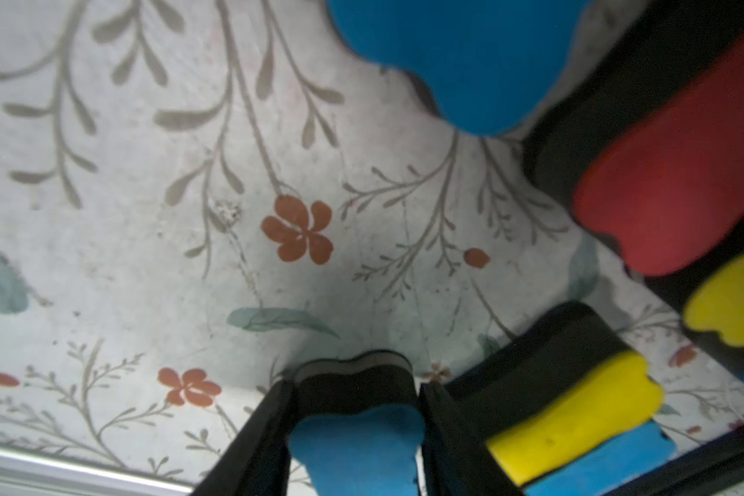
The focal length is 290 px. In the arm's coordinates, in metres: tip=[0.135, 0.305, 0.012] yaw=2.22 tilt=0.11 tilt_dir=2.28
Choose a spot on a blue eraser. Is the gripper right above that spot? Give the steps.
Blue eraser: at (355, 444)
Spot straight below the gripper: (361, 396)
Gap right in the image ≈ -0.003 m
Gap up in the image ≈ 0.001 m
Image right, in the arm's axes = (cos(yaw), sin(yaw)) = (cos(2.22), sin(2.22)) = (-0.605, 0.797)
Image up, in the arm's axes = (-sin(yaw), cos(yaw)) = (-0.797, -0.605)
Move = gap right × image right + gap up × image up = -0.003 × (-0.605, 0.797) + 0.001 × (-0.797, -0.605) = (0.001, -0.003) m
New position = tip + move = (0.135, 0.305) + (0.001, -0.003) = (0.136, 0.302) m
Length of the move = √(0.001² + (-0.003)²) = 0.003 m
Lined up (within 0.02 m)? 0.003 < 0.02, so yes
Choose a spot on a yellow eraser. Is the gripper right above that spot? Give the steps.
Yellow eraser: at (575, 416)
Spot straight below the gripper: (361, 396)
Gap right in the image ≈ 0.061 m
Gap up in the image ≈ 0.004 m
Image right, in the arm's axes = (cos(yaw), sin(yaw)) = (cos(2.22), sin(2.22)) = (-0.605, 0.797)
Image up, in the arm's axes = (-sin(yaw), cos(yaw)) = (-0.797, -0.605)
Move = gap right × image right + gap up × image up = 0.061 × (-0.605, 0.797) + 0.004 × (-0.797, -0.605) = (-0.040, 0.046) m
New position = tip + move = (0.135, 0.305) + (-0.040, 0.046) = (0.095, 0.351) m
Length of the move = √((-0.040)² + 0.046²) = 0.061 m
Lined up (within 0.02 m)? 0.061 ≥ 0.02, so no
